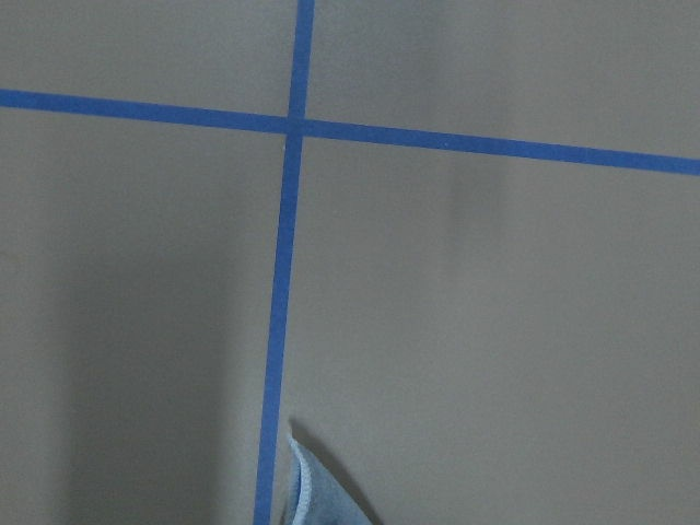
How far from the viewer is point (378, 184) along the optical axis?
0.998 ft

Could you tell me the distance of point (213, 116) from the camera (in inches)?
11.65

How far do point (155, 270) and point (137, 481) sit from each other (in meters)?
0.127

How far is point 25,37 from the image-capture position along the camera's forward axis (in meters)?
0.288

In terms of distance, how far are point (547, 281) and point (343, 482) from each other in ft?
0.577

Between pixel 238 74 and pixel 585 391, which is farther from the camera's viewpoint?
pixel 585 391

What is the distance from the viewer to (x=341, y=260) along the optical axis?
304 mm

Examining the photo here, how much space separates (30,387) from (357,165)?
233 millimetres

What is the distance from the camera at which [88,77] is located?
29.1cm

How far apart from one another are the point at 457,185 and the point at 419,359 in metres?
0.109

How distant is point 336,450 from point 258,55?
241mm

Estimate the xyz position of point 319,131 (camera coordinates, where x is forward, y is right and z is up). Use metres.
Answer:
(0.301, -0.019, 0.077)

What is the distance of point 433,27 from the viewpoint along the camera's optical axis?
303mm

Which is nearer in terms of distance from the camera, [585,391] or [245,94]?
[245,94]

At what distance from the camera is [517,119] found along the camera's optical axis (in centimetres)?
30.8

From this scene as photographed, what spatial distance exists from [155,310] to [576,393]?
263 millimetres

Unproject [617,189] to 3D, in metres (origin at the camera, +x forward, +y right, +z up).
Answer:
(0.314, 0.165, 0.044)

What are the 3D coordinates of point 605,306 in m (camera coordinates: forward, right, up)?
(0.316, 0.159, -0.029)

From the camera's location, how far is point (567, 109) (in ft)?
1.017

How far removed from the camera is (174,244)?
11.72 inches
